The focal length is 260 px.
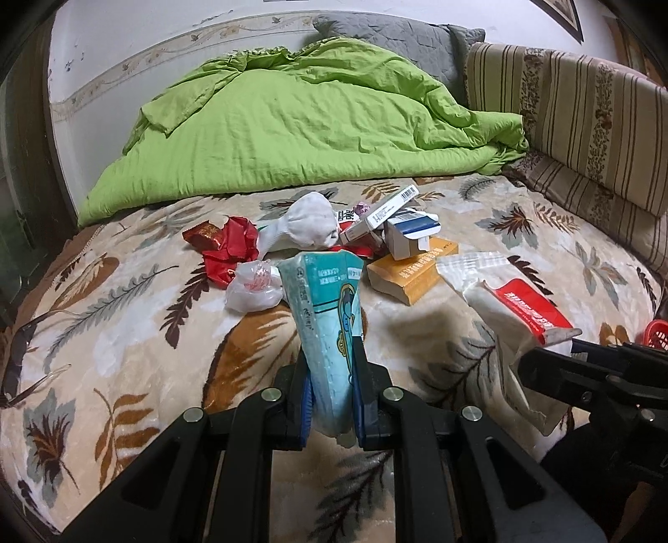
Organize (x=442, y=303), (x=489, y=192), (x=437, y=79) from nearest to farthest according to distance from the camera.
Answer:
(x=442, y=303) → (x=489, y=192) → (x=437, y=79)

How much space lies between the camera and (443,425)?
0.065 meters

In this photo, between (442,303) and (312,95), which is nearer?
(442,303)

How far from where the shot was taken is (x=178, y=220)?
409mm

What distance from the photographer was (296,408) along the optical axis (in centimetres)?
7.4

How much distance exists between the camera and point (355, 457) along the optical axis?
12.4 cm

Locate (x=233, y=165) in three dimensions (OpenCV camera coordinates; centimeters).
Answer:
(-20.7, -23.7, 47.2)

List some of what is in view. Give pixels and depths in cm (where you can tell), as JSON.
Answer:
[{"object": "teal tissue packet", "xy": [327, 309], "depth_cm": 8.7}, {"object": "white sock", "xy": [309, 227], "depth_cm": 26.5}, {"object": "striped cushion", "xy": [585, 116]}, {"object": "orange box", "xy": [411, 267], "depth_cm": 23.5}, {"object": "green duvet", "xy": [301, 125], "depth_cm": 52.1}, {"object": "small clear bag", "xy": [253, 285]}]

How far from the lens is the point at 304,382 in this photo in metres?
0.085

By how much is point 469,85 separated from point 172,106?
3.006 ft

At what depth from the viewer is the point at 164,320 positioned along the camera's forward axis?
210mm

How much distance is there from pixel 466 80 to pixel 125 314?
106.3cm

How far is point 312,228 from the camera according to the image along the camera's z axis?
0.871 feet

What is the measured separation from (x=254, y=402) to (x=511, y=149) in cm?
82.1

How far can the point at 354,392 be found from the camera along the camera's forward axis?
83mm

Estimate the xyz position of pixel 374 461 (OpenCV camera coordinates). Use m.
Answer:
(0.025, 0.108, 0.122)

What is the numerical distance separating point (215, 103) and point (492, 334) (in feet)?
2.309

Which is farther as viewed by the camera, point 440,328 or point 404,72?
point 404,72
